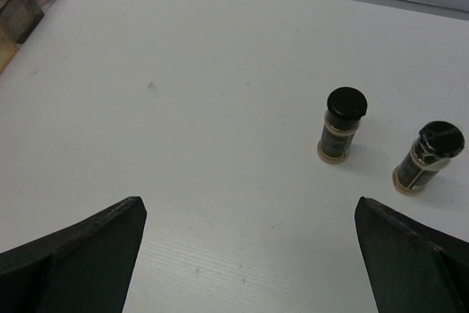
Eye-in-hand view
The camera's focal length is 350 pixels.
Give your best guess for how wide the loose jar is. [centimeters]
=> 3.5
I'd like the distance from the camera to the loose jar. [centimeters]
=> 36.3
